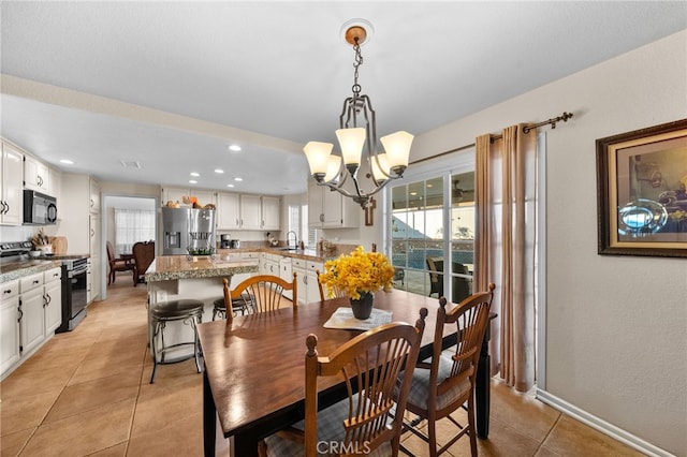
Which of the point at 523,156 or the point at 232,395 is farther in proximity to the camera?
the point at 523,156

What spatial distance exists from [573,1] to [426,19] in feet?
2.24

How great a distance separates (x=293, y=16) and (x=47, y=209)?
449cm

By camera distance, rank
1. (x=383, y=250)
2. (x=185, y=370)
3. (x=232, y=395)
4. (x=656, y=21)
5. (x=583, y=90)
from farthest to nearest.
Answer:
(x=383, y=250) > (x=185, y=370) > (x=583, y=90) > (x=656, y=21) > (x=232, y=395)

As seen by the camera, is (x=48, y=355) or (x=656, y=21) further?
(x=48, y=355)

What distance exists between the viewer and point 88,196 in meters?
4.52

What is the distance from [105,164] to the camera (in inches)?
156

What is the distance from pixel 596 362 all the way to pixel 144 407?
10.3ft

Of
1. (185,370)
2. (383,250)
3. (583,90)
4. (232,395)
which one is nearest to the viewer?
(232,395)

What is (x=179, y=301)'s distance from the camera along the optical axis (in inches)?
99.0

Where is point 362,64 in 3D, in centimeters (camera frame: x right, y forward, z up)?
(12, 176, 107)

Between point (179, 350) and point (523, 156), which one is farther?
point (179, 350)

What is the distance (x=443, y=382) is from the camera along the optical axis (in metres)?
1.32

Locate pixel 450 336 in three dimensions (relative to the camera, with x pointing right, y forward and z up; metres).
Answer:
(0.56, 1.42, -0.57)

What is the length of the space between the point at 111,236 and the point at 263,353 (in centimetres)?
989

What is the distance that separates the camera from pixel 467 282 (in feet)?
8.65

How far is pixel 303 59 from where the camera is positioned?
170cm

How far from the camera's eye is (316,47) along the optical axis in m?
1.59

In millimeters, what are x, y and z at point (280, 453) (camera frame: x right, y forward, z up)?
(-227, 976, -814)

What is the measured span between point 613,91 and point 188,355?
4.02 metres

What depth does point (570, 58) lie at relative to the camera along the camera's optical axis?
1713 millimetres

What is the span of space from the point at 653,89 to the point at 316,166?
2019 mm

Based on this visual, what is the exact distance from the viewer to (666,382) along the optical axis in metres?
1.53
